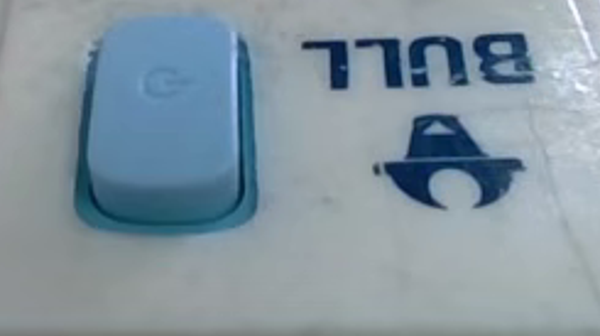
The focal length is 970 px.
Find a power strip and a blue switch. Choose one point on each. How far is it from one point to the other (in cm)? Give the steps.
Power strip: at (314, 231), depth ≈ 6.7 cm
Blue switch: at (162, 133), depth ≈ 6.9 cm
Offset in the image plane ≈ 1.2 cm
Depth offset = 6.9 - 6.7 = 0.2 cm
Distance = √(offset in the image plane² + depth offset²) = √(1.2² + 0.2²) = 1.2 cm
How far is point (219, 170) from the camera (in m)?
0.067
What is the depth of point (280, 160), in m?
0.071
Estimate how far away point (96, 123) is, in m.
0.070
